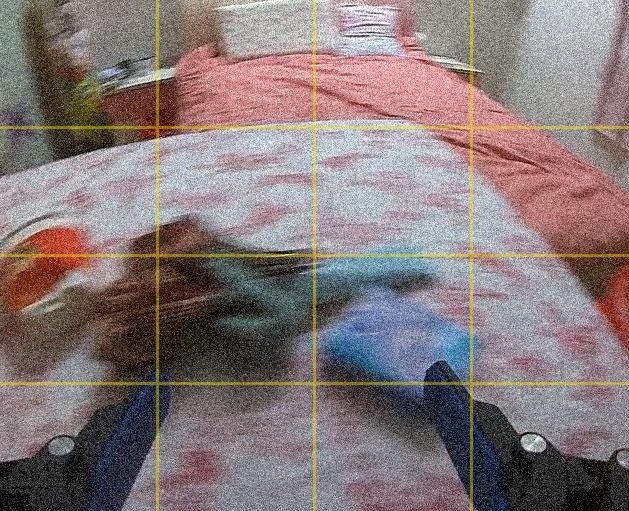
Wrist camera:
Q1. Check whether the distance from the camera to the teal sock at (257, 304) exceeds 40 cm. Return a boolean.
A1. false

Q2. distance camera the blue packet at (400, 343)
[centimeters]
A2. 17.7 cm

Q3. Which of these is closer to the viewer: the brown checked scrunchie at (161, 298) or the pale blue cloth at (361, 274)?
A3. the brown checked scrunchie

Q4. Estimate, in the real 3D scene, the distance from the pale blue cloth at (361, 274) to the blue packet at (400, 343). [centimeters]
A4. 5.4 cm

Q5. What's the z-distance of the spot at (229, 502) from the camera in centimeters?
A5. 13.0 cm

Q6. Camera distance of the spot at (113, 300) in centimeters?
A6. 17.9 cm

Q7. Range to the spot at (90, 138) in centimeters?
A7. 177.8 cm

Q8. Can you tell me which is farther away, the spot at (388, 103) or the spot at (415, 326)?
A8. the spot at (388, 103)

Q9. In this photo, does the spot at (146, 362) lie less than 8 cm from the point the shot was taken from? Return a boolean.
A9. false

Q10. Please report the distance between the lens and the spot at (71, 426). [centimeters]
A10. 14.5 cm

